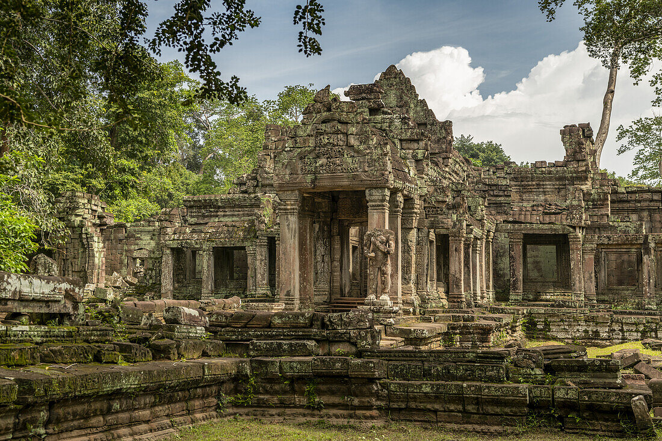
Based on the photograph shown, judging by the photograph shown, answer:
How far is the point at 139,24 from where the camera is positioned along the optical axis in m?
5.12

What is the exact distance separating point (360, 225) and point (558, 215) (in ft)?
26.7

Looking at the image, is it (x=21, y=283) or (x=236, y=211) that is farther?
(x=236, y=211)

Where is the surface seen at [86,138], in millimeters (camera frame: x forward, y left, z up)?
(18078, 7364, 2488)

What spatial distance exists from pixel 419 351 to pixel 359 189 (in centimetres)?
540

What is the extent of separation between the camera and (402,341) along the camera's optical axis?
33.4 ft

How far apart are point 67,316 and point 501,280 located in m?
18.7

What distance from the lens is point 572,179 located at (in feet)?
74.4

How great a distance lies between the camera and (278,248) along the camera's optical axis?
16359mm

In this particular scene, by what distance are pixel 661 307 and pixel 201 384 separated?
686 inches

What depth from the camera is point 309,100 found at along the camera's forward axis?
3362cm

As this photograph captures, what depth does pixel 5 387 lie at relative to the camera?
4266 mm

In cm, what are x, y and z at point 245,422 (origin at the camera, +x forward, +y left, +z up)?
(632, 90, -213)

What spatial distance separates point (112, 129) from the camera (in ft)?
97.2

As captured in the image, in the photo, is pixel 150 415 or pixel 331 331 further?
pixel 331 331

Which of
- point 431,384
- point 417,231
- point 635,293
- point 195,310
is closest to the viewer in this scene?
point 431,384

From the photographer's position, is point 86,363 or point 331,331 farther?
point 331,331

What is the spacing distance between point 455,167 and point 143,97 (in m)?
16.2

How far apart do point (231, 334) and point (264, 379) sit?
856 mm

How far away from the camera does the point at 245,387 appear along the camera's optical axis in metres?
6.88

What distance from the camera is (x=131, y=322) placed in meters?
9.03

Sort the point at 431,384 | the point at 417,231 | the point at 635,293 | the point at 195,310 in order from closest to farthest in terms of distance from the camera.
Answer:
the point at 431,384
the point at 195,310
the point at 417,231
the point at 635,293

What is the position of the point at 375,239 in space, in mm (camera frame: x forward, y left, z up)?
(11453, -857, -368)
